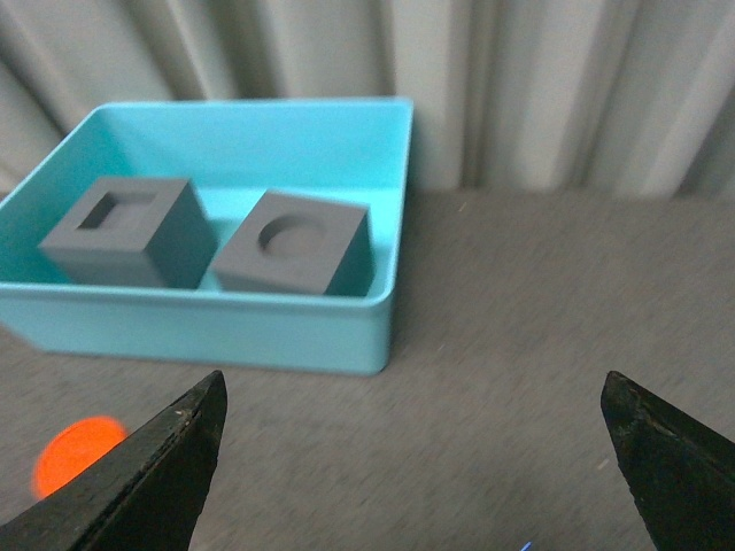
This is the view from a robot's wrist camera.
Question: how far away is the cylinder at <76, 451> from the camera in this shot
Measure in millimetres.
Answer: That's 240 mm.

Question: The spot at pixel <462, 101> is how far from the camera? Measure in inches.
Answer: Around 16.7 in.

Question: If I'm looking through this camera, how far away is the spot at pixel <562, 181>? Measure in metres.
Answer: Approximately 0.475 m.

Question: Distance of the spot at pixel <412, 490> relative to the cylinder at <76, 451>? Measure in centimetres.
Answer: Somewhere around 19.5 cm.

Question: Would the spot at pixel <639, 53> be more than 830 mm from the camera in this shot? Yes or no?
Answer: no

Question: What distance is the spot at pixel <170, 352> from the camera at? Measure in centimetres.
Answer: Close to 35.4 cm.

